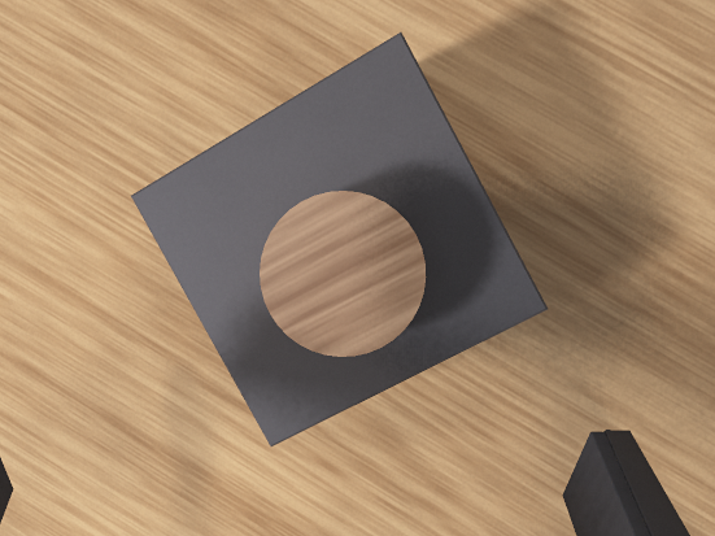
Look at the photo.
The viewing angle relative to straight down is 5°.
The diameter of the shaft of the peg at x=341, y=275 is 31 millimeters.
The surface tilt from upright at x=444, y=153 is 90°.
